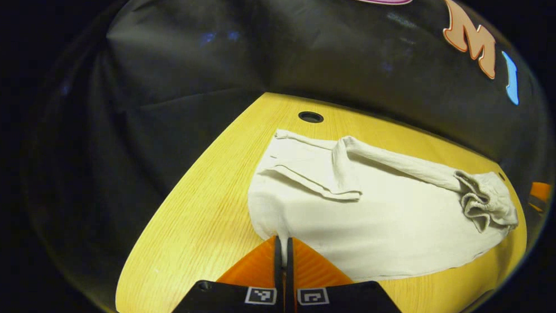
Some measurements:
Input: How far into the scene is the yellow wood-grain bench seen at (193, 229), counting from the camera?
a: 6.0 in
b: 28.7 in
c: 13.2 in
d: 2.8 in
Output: a
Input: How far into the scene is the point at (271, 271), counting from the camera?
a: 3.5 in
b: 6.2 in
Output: a
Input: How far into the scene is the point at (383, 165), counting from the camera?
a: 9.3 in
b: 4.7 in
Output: a
